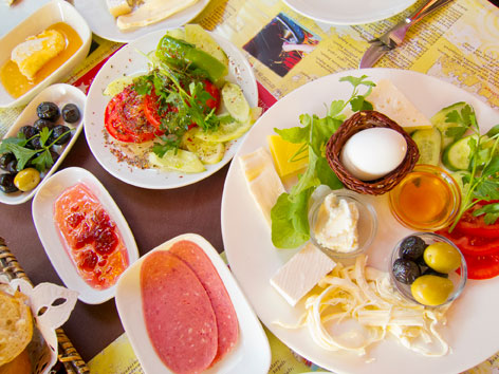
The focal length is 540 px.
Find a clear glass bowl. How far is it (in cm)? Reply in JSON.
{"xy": [451, 276], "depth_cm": 44.0}
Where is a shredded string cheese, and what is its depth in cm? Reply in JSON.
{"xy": [369, 313], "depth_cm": 43.4}
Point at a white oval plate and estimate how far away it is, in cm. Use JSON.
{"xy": [135, 67], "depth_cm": 57.9}
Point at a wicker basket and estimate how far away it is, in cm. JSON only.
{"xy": [355, 128], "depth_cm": 45.4}
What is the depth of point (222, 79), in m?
0.554
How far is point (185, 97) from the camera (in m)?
0.520
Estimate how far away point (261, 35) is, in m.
0.587
